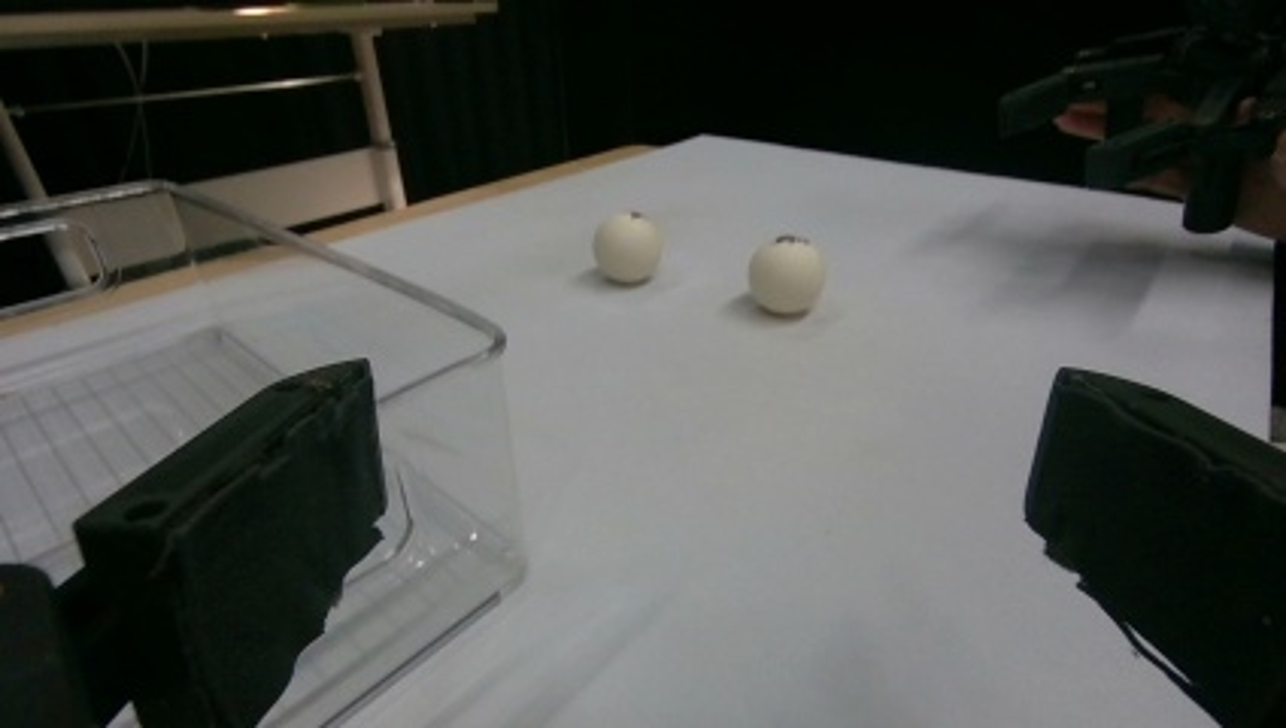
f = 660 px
Check whether the width of the white table tennis ball seen at 626,235 is under 2 cm.
=> no
Would you say the white ping-pong ball seen at 787,265 is wider than 1.5 cm?
=> yes
